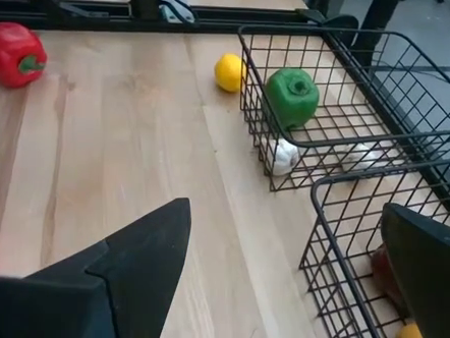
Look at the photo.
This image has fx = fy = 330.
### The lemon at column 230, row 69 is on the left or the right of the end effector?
left

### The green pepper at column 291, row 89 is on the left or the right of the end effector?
right

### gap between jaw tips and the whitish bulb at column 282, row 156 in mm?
307

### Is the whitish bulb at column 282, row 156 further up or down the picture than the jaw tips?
up

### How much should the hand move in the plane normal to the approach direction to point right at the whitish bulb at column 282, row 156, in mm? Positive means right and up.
19, -89

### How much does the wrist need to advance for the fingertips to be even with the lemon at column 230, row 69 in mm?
430

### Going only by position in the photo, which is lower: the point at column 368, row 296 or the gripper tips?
the point at column 368, row 296

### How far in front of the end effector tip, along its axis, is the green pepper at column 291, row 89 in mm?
362

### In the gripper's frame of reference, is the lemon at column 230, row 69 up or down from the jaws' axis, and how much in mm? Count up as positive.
3

